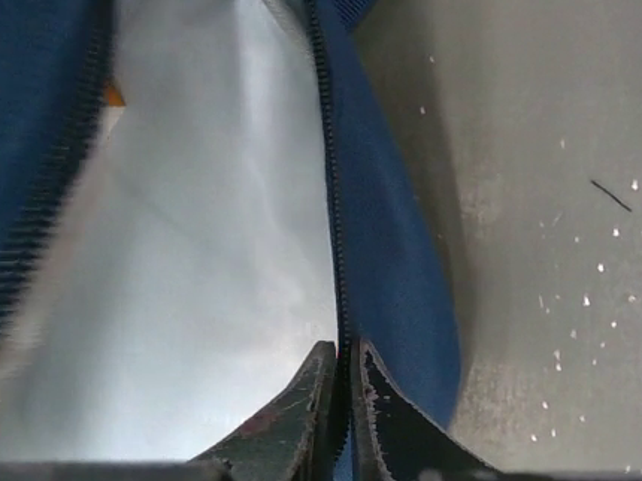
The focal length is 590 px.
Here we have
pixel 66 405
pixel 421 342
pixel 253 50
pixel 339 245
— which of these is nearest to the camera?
pixel 339 245

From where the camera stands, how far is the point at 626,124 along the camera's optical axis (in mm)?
174

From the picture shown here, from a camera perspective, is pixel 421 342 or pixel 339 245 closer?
pixel 339 245

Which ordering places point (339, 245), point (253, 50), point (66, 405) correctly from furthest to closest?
1. point (66, 405)
2. point (253, 50)
3. point (339, 245)

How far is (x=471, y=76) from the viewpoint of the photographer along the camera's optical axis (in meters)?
0.192

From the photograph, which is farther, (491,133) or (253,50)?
(253,50)

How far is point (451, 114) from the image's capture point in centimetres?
19.6

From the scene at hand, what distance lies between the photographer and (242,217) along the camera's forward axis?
23.2 centimetres

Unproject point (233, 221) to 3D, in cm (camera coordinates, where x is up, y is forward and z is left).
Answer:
(0.7, 23.4, 3.4)

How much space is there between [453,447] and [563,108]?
0.442 feet

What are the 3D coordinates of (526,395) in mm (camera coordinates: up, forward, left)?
(-53, 195, -71)

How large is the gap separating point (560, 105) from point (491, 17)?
3.6cm

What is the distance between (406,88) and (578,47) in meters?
0.056

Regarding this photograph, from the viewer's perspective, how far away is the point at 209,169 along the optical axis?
0.234 m

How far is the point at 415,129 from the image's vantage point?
0.202 meters

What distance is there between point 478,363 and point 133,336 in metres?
0.145

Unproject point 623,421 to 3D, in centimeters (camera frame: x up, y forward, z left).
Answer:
(-5.9, 18.3, -9.9)

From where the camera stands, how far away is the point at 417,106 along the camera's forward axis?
201 millimetres

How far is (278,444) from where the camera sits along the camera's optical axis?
8.3 cm

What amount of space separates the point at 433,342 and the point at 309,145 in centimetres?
8.4

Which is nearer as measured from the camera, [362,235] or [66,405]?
[362,235]

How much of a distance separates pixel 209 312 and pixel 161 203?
48 mm

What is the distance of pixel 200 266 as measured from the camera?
0.242 m
